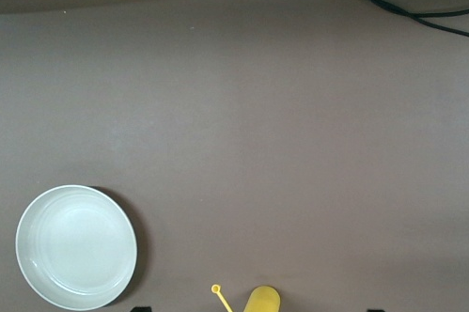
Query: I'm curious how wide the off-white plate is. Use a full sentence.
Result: Measured across, the off-white plate comes to 19.6cm.
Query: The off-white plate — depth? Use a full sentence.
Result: The depth of the off-white plate is 57.7cm.
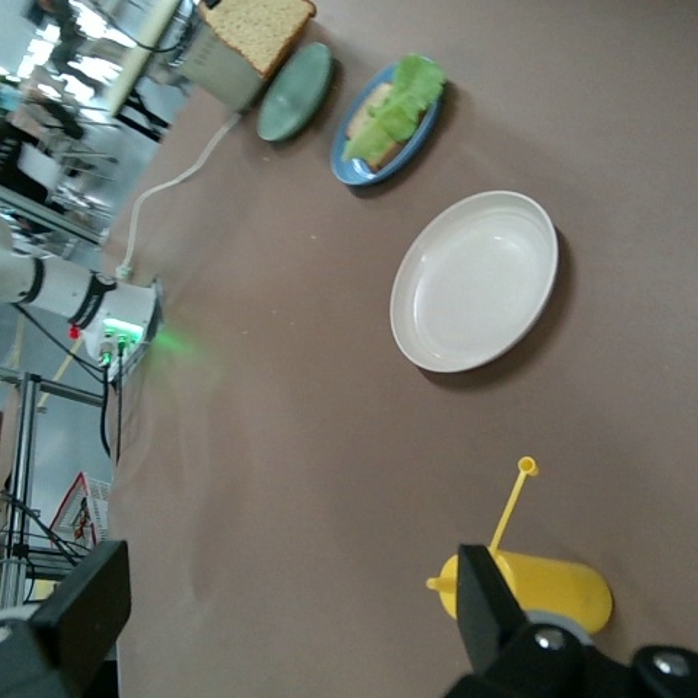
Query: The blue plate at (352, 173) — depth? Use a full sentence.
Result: The depth of the blue plate at (352, 173) is 79.7cm.
